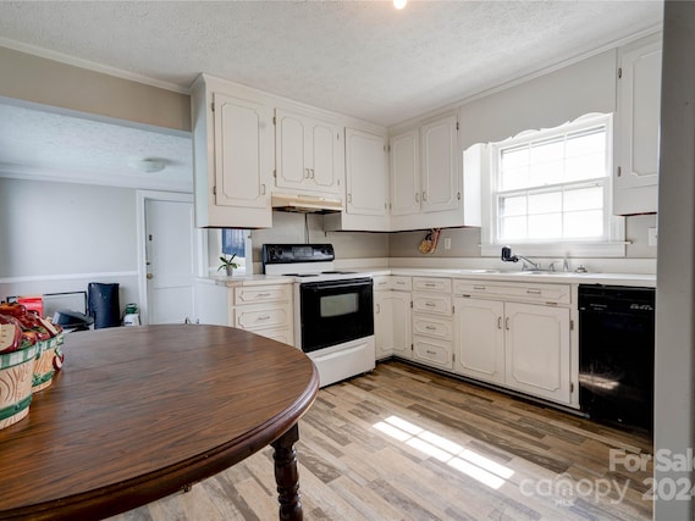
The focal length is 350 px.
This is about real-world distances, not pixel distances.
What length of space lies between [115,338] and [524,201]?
311 centimetres

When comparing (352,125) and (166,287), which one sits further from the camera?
(166,287)

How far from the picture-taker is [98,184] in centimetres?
508

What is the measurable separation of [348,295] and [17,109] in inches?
124

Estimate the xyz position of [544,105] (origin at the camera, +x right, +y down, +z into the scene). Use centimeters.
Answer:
(144, -114, 261)

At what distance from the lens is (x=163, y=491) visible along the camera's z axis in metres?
0.47

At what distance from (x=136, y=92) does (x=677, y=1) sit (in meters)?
2.99

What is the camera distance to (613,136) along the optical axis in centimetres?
234

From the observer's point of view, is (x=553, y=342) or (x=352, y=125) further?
(x=352, y=125)

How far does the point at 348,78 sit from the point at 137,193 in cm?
413

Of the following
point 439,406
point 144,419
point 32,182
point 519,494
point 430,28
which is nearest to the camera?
point 144,419

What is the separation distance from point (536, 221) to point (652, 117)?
1.06 metres

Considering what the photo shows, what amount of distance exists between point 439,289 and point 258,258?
64.0 inches

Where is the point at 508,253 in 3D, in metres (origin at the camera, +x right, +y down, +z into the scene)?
(1.32, -0.06, 2.91)

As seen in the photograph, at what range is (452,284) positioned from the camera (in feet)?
9.57

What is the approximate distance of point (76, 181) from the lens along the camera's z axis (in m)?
4.94

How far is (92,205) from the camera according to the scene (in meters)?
5.05

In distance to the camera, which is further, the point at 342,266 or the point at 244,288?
the point at 342,266

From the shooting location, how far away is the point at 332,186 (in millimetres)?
3354

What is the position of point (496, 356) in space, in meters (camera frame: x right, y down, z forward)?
(1.11, 0.72, 2.65)

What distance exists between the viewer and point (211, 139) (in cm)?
262

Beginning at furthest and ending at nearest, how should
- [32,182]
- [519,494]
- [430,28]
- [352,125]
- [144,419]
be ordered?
[32,182] > [352,125] > [430,28] > [519,494] > [144,419]

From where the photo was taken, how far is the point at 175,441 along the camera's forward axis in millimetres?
528
